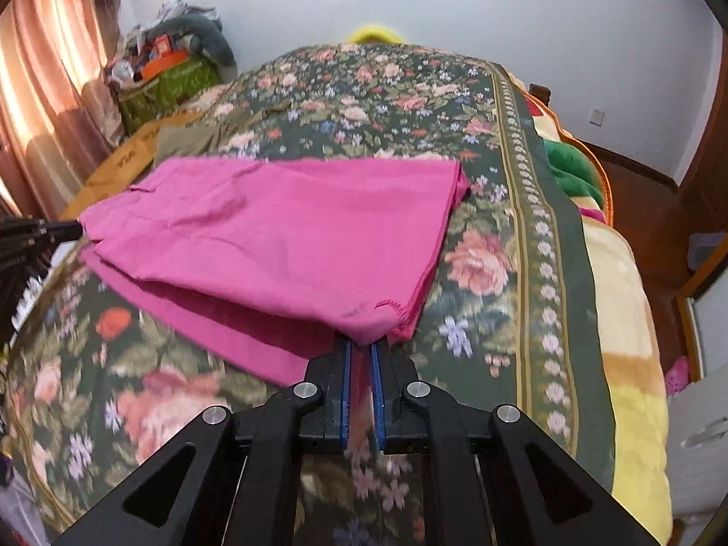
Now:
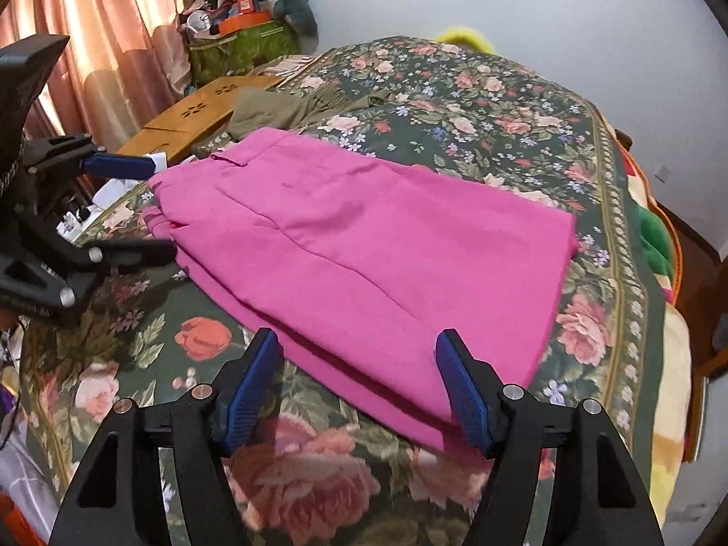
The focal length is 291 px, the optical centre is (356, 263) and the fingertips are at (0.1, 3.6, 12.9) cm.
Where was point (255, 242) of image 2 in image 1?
[149, 240]
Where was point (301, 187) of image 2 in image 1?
[194, 196]
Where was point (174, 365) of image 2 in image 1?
[94, 347]
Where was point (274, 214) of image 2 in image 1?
[167, 218]
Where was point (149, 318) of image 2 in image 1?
[80, 320]
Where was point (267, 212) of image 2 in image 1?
[161, 219]
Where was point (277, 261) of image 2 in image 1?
[163, 249]
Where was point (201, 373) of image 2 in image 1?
[109, 347]
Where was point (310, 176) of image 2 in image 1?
[202, 186]
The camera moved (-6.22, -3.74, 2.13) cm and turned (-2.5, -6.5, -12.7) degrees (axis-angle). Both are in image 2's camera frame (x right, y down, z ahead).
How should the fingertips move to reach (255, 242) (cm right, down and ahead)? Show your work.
Same point in image 1: (149, 240)
Lens distortion: too large to triangulate
Depth ≈ 15.7 cm
Right of the camera ≈ -5.7 cm
Down from the camera ≈ -1.2 cm
Offset = (right, down, depth) − fingertips = (-5.7, -1.2, 15.7) − (0.1, 3.6, 12.9) = (-5.8, -4.8, 2.8) cm
Would the fingertips close on that exact spot? no
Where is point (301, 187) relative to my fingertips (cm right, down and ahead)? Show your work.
Same point in image 1: (194, 196)
Lens distortion: too large to triangulate
Depth ≈ 22.0 cm
Right of the camera ≈ -4.3 cm
Down from the camera ≈ -5.9 cm
Offset = (right, down, depth) − fingertips = (-4.3, -5.9, 22.0) − (0.1, 3.6, 12.9) = (-4.4, -9.5, 9.1) cm
Would the fingertips close on that exact spot? no
